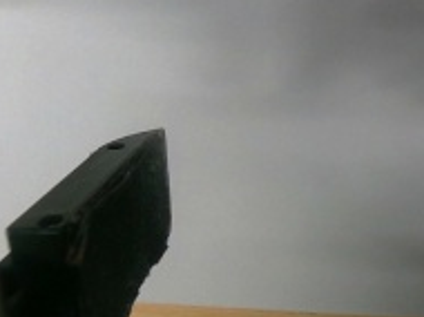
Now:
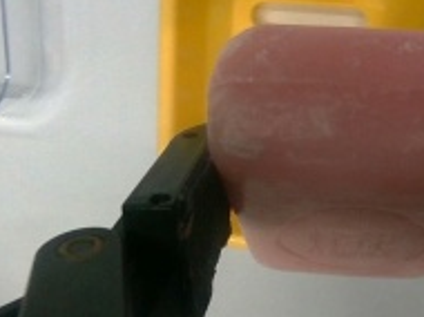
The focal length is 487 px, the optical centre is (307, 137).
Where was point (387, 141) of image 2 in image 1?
moved
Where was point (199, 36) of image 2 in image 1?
out of view
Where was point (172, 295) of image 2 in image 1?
on the gripper
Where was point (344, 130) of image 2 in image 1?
moved
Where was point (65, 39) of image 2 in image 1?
out of view
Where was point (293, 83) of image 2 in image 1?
moved
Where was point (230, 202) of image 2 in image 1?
on the gripper
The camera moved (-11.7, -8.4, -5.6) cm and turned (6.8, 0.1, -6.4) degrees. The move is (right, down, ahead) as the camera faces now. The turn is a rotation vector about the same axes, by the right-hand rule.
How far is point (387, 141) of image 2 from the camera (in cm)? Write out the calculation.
Same point in image 1: it moved, so can't triangulate
Depth ≈ 7.2 cm
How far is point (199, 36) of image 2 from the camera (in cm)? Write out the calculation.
Same point in image 1: out of view, so can't triangulate
Depth ≈ 17.4 cm
